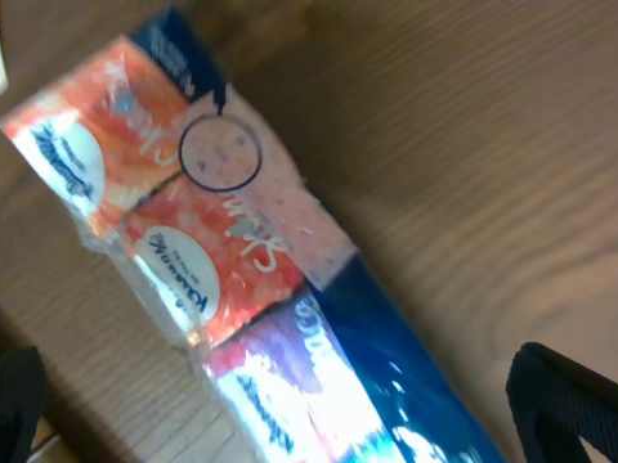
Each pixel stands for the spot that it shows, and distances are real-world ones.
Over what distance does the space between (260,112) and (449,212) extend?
10.0 centimetres

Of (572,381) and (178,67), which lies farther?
(178,67)

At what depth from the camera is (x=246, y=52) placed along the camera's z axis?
19.3cm

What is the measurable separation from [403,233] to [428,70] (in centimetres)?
7.9

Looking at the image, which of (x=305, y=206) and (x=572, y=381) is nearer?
(x=572, y=381)

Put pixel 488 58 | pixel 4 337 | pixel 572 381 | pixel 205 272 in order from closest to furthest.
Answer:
pixel 572 381, pixel 205 272, pixel 4 337, pixel 488 58

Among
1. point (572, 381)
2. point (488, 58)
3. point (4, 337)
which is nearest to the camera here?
point (572, 381)

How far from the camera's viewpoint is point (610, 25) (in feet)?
0.687

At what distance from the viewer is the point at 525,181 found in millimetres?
203

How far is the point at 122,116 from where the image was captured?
0.425 feet

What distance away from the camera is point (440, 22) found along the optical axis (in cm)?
20.2

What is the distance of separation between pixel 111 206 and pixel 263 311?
6.0cm

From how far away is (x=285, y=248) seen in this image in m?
0.136

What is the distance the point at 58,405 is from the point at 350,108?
0.190 meters

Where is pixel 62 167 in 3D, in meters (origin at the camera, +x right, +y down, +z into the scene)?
(-0.080, -0.021, 0.129)

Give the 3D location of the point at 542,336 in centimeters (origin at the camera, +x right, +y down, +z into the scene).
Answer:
(10.8, 4.9, 20.1)

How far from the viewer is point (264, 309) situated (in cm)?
13.6

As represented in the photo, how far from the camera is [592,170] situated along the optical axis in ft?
0.676

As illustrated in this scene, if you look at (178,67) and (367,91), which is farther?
(367,91)

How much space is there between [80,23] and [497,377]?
255mm

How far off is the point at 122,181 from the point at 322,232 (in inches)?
2.64

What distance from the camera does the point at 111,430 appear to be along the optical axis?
18.1cm

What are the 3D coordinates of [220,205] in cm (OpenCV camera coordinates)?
(-2.9, -0.9, 13.3)
